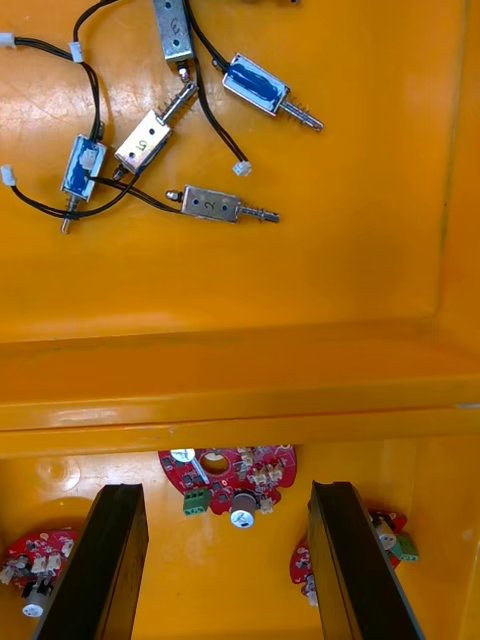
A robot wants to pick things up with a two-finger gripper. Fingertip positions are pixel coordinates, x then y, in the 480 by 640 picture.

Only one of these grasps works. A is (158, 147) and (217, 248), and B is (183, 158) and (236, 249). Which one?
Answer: B

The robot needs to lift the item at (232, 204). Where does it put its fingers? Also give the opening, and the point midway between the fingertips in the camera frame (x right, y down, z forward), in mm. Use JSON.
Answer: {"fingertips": [[165, 189], [295, 231]], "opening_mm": 74, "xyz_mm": [0, -54, 214]}

